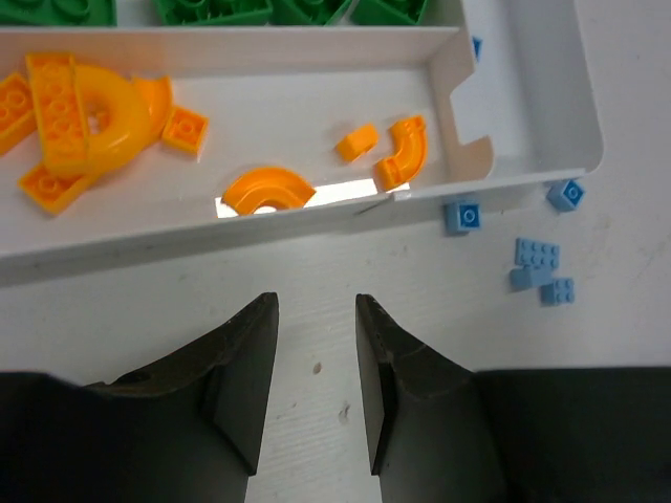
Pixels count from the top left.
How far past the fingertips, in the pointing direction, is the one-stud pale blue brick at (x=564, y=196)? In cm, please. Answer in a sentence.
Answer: The approach depth from the fingertips to the one-stud pale blue brick at (x=564, y=196) is about 10.6 centimeters.
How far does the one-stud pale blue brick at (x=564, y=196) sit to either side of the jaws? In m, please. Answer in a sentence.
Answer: The side-to-side move that centers the gripper on the one-stud pale blue brick at (x=564, y=196) is 0.147 meters right.
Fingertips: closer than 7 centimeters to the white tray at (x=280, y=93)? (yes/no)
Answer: No
